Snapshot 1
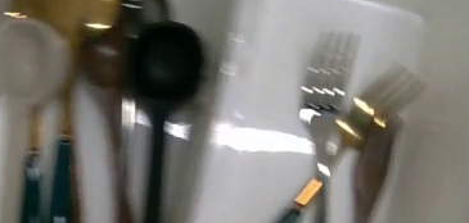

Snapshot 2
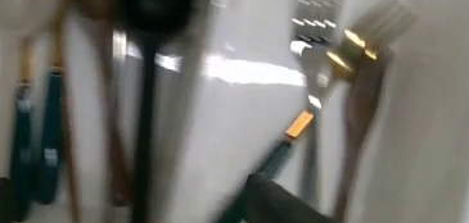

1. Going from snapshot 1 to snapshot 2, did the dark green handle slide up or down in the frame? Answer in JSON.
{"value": "up"}
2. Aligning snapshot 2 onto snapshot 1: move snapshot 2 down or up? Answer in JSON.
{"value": "down"}
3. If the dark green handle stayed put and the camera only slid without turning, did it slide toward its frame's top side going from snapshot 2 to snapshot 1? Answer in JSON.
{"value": "yes"}
